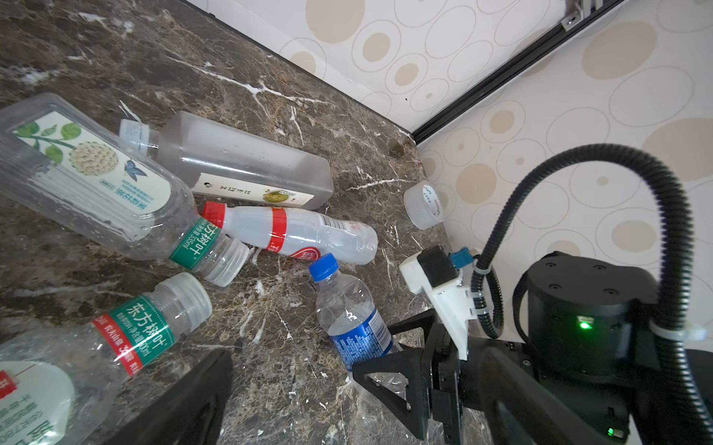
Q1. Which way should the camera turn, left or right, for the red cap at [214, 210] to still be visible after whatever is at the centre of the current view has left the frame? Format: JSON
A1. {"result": "left"}

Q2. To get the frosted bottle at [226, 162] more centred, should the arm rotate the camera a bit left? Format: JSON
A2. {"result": "yes"}

